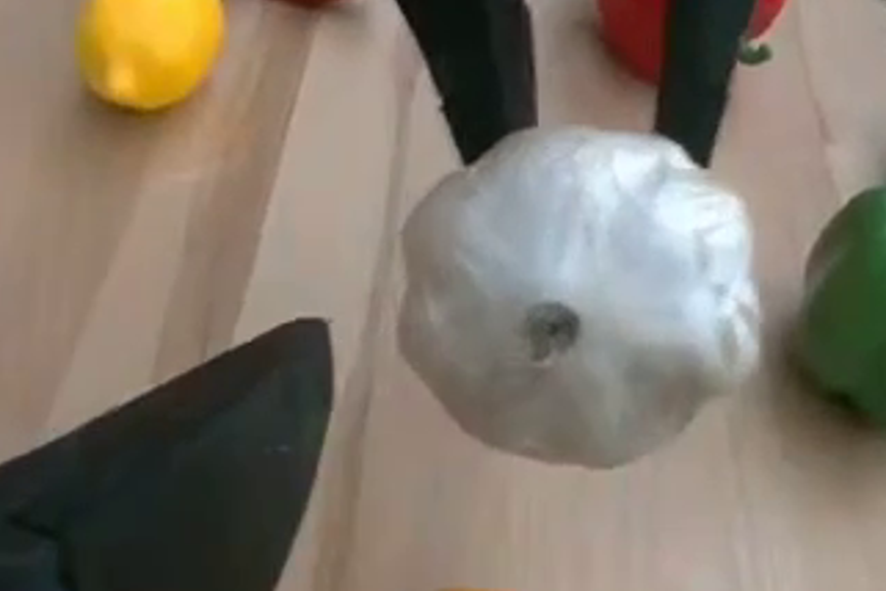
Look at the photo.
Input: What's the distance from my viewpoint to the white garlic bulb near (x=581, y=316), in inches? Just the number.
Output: 4.2
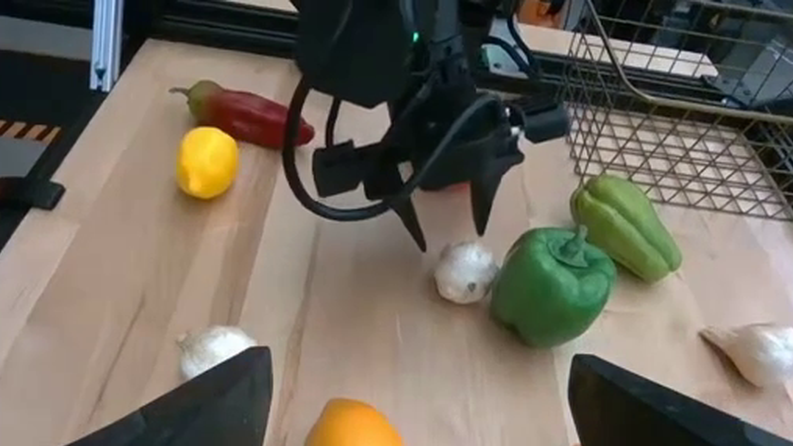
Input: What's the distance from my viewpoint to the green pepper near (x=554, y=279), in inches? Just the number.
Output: 12.9
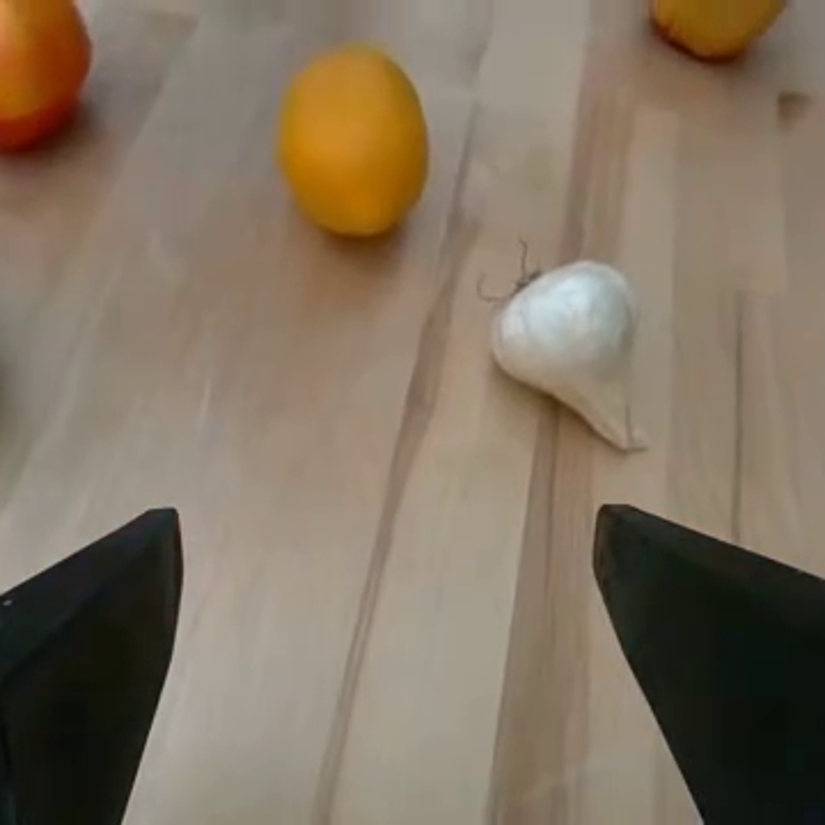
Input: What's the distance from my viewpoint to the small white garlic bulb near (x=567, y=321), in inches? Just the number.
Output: 9.4
